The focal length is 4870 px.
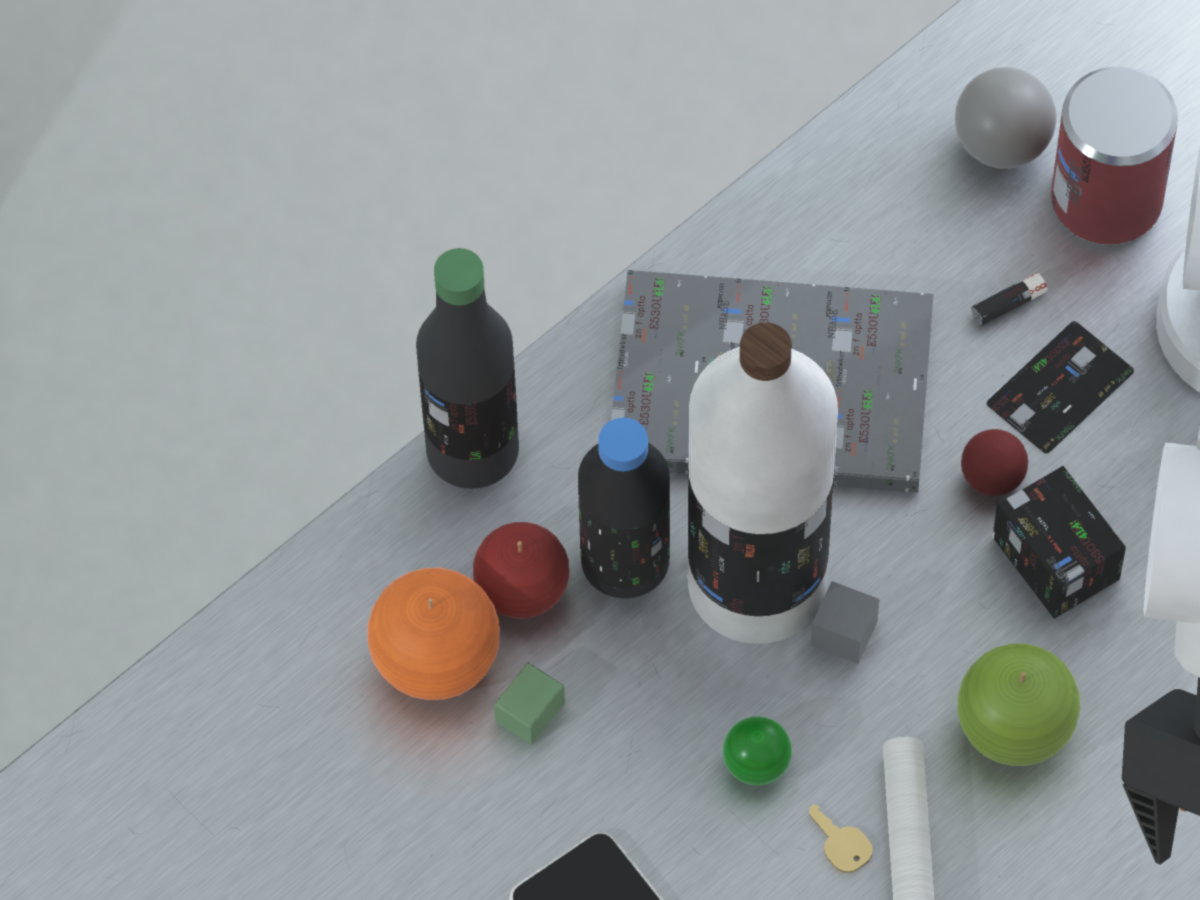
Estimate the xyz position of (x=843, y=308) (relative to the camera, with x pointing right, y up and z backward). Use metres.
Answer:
(0.158, 0.092, -3.152)

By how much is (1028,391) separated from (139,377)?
127.6 cm

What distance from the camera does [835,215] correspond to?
3203 mm

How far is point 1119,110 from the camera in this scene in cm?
310.9

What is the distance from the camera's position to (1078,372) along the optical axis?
10.322ft

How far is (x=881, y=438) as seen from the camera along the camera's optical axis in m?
3.11

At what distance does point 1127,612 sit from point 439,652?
0.44m

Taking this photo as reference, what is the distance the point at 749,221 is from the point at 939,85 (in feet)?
0.54

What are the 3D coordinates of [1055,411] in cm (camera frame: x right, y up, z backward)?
(29.3, 2.5, -313.3)

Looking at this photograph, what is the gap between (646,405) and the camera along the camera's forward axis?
122.87 inches

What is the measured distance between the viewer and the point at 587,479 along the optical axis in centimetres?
297.6

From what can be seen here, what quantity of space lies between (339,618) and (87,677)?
1056 millimetres

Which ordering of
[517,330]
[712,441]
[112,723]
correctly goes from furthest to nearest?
[517,330]
[112,723]
[712,441]

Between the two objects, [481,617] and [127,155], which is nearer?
[481,617]

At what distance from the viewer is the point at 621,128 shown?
14.213 feet

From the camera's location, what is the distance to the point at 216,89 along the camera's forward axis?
14.293ft

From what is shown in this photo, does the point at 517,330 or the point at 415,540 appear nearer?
the point at 415,540

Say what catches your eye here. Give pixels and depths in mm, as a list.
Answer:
- battery (1009, 299): 3157 mm
- block (844, 622): 3031 mm
